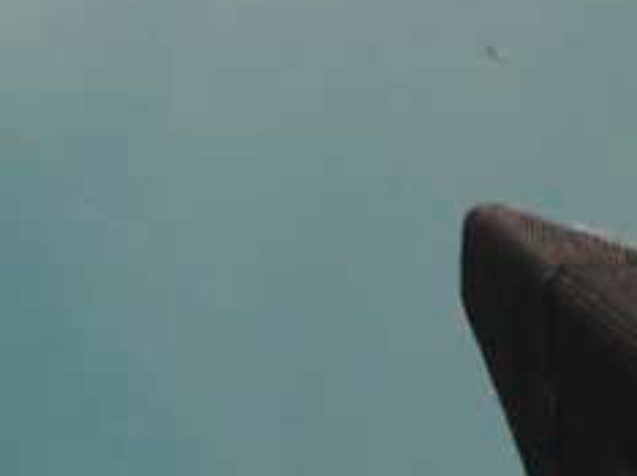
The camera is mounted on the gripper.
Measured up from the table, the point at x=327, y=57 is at zero centimetres.
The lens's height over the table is twenty-six centimetres.
